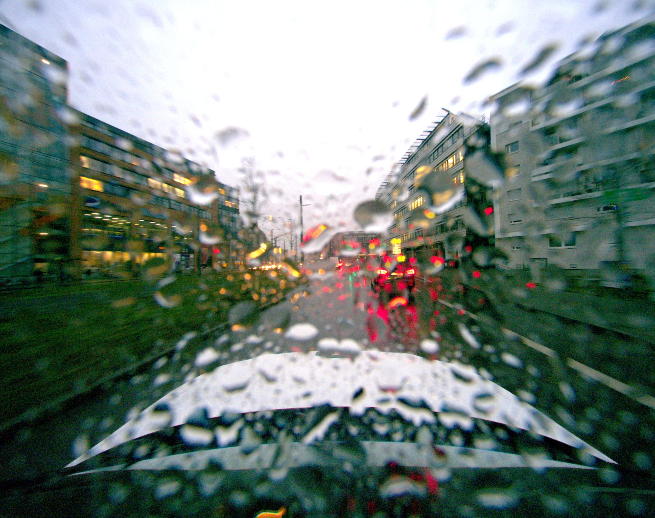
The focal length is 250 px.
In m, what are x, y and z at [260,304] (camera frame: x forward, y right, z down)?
(8.06, -2.37, 1.52)

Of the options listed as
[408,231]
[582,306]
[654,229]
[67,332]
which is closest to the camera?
[67,332]

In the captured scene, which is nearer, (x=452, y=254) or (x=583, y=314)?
(x=583, y=314)

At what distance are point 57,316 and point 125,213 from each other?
4593 centimetres

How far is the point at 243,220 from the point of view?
34.0 ft

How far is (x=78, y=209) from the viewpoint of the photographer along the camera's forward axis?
36.6 meters

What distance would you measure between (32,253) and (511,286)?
4992cm

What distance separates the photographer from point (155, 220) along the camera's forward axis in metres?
48.4

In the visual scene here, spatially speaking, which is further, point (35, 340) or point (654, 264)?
point (654, 264)

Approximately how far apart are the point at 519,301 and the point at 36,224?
48.2m

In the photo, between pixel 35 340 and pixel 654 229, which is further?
pixel 654 229

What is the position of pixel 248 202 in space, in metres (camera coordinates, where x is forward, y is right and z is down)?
(10.10, -3.45, -2.23)

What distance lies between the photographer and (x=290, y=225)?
21.5m

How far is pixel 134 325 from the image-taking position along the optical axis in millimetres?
5958

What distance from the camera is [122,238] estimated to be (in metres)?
42.4

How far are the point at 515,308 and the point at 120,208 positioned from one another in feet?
181

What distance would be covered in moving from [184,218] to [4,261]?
94.2 feet

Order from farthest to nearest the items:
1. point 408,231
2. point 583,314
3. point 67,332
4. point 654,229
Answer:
point 408,231 > point 654,229 > point 583,314 > point 67,332

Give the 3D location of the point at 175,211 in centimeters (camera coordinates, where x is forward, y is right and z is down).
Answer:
(5295, -3377, -972)

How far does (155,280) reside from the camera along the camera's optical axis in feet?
78.2

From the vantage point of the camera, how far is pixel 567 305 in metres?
7.11

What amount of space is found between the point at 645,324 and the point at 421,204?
51.5 metres

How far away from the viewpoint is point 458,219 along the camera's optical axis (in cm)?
3689
